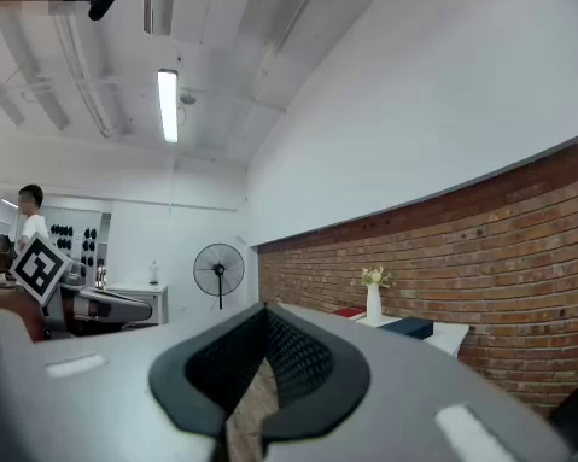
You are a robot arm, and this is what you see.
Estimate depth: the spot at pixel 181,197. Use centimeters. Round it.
roughly 289cm
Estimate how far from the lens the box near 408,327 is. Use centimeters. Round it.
roughly 73cm
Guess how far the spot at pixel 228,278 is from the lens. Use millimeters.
roughly 2688mm
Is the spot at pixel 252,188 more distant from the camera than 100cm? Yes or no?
yes
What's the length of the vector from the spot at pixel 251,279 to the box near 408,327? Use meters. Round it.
roughly 2.81m
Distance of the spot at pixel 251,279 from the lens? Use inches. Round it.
roughly 127in
